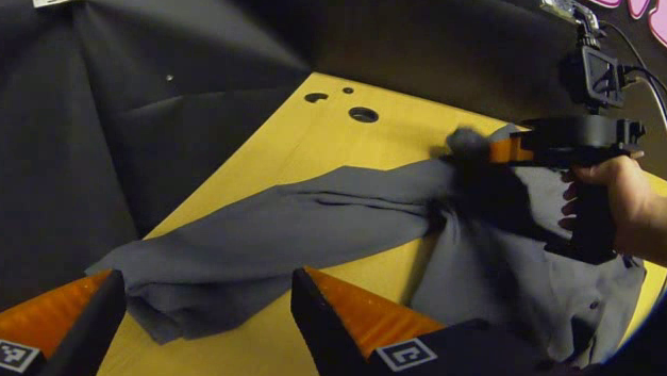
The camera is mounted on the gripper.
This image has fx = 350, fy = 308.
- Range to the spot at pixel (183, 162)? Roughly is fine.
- Somewhere near 28 inches.
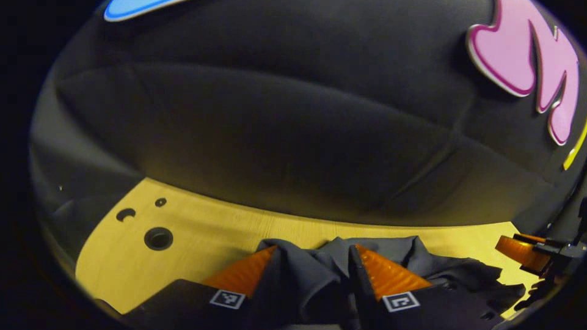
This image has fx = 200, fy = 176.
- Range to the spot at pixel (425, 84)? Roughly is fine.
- Somewhere near 5 inches.
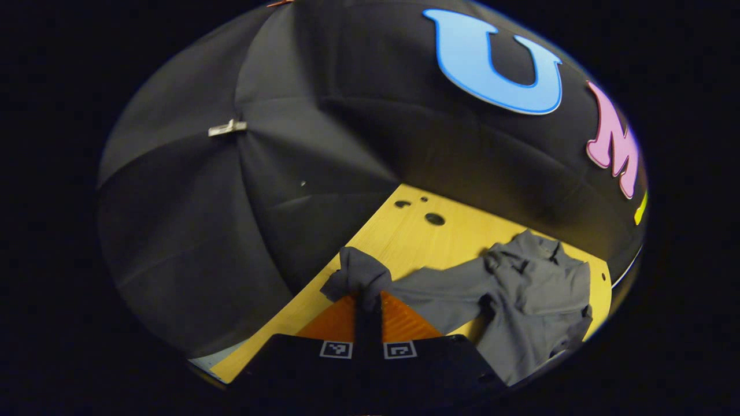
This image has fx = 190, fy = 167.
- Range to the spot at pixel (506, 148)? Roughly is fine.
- Somewhere near 12 inches.
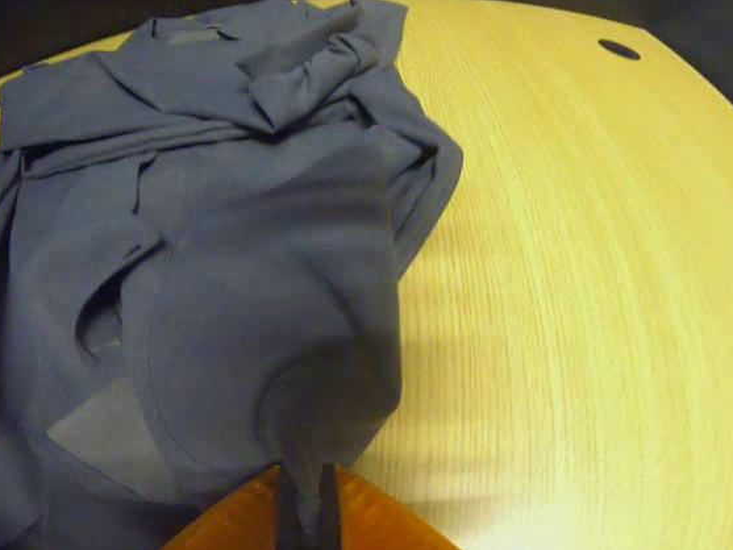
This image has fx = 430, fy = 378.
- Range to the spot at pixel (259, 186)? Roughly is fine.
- Somewhere near 9 inches.
